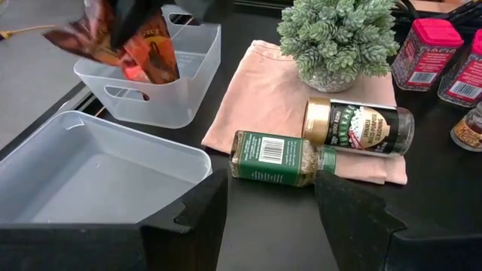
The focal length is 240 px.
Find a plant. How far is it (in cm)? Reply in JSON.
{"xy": [335, 32], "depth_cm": 28.1}
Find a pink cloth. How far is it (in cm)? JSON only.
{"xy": [263, 104], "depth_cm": 35.3}
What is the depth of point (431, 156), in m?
0.30
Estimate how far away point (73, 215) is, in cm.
25.8
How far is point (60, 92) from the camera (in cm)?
170.2
